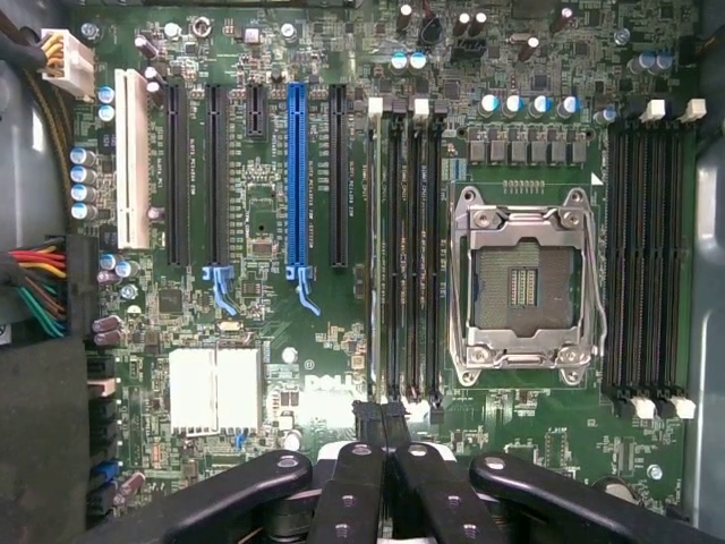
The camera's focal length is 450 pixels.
1. Suppose the planner flips the frame vertically. Which side, right or left, holds the white finned heatsink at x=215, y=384?
Left.
2. If each object's y is its pixel distance from the top edge of the image, which is nearer zero, the CPU socket or the white finned heatsink?
The CPU socket.
3. If a scanner moves across this frame left to right, which of the white finned heatsink or the CPU socket gets scanned earlier?
The white finned heatsink.
4. Does a rightward nudge carry the CPU socket away from the centre or toward the centre of the image?
Away from the centre.
